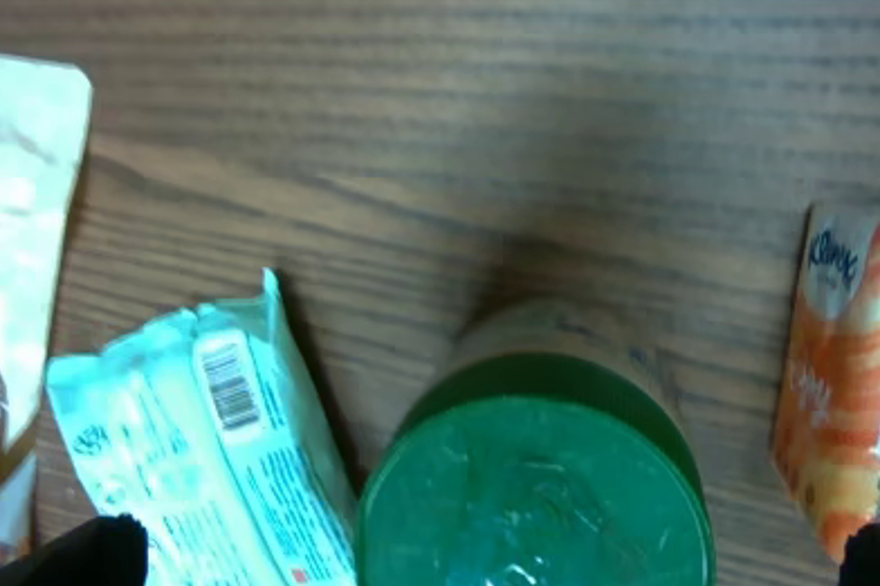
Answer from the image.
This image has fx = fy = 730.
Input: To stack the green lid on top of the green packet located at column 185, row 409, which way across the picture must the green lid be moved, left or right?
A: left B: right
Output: A
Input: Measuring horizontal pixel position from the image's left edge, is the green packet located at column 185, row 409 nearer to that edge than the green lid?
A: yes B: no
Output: A
